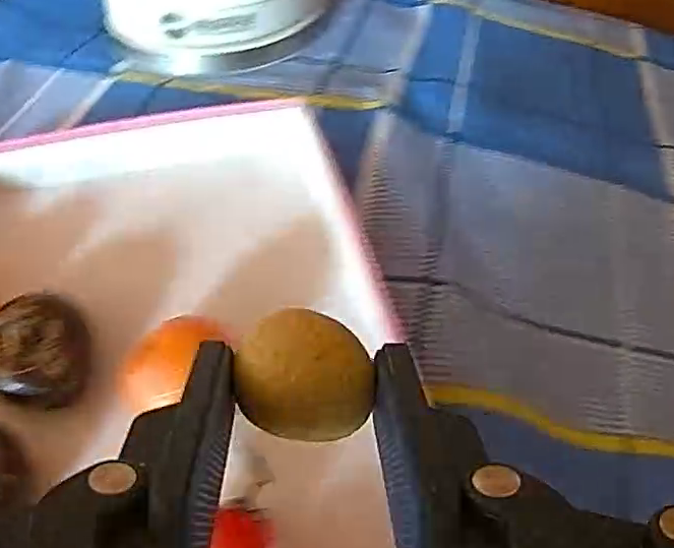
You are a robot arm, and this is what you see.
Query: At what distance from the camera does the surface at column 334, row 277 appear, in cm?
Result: approx. 25.8 cm
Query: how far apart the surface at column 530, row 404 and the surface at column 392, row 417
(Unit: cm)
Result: approx. 14.7 cm
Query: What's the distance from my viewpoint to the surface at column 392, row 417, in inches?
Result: approx. 3.8 in
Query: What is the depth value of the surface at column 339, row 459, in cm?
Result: approx. 20.9 cm
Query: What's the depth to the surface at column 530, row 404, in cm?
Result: approx. 22.7 cm
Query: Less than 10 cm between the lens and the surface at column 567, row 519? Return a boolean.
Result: true
